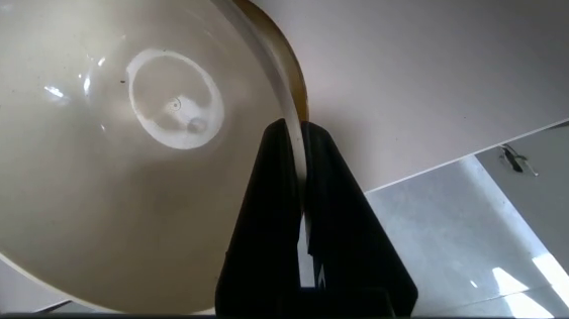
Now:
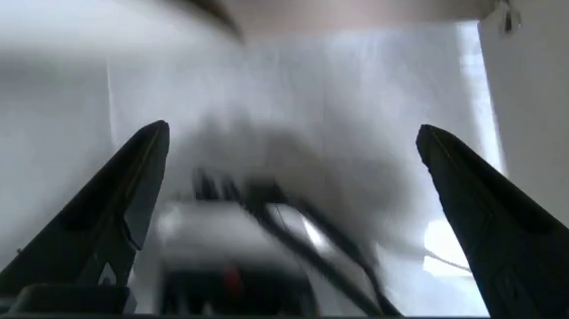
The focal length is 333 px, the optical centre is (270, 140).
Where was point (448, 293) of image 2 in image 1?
out of view
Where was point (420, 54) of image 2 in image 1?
[416, 180]
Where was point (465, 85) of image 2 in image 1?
[485, 201]
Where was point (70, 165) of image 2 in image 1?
out of view
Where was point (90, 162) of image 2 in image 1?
out of view
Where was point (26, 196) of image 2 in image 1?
out of view
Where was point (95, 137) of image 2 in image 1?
out of view
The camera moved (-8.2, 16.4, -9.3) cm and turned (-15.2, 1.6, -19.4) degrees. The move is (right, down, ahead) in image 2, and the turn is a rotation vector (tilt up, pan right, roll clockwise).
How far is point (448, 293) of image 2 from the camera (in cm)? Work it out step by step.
In image 1: out of view, so can't triangulate
Depth ≈ 67.2 cm
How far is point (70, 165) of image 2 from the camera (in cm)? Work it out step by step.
In image 1: out of view, so can't triangulate
Depth ≈ 77.2 cm
